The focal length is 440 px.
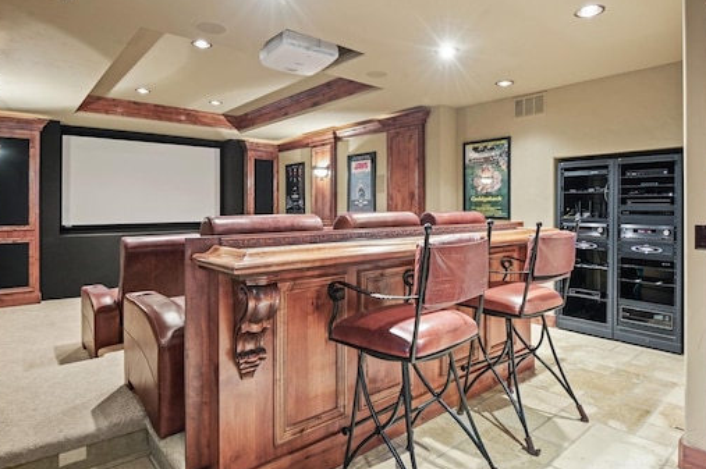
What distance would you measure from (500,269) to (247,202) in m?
6.10

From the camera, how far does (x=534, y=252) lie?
2169 mm

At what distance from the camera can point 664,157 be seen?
3.62 meters

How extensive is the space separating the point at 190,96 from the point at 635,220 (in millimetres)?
5404

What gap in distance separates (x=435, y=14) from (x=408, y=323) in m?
2.10

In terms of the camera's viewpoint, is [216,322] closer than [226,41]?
Yes

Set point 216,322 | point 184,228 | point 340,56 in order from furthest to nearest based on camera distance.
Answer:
point 184,228 > point 340,56 > point 216,322

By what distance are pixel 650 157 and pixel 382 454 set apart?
3.44 meters

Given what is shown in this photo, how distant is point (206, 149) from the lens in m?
7.87

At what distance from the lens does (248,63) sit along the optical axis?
446 centimetres

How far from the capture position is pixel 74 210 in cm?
659

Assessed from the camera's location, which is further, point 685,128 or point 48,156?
point 48,156

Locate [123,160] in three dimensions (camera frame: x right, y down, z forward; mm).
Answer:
(-3564, -1158, 7007)

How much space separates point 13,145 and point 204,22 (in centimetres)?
448

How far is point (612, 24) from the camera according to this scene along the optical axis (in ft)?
9.40

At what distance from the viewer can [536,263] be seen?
2227 millimetres

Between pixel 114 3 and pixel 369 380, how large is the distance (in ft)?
8.77

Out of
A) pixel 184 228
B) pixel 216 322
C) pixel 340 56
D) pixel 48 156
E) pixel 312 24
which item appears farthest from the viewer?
pixel 184 228

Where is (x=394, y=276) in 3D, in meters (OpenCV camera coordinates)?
(0.23, 0.22, 2.31)

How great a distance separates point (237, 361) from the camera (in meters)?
1.79

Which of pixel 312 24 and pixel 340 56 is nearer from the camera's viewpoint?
pixel 312 24

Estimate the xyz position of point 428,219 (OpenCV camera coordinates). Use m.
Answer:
(0.53, -0.11, 2.99)

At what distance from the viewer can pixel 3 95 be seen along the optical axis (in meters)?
4.91
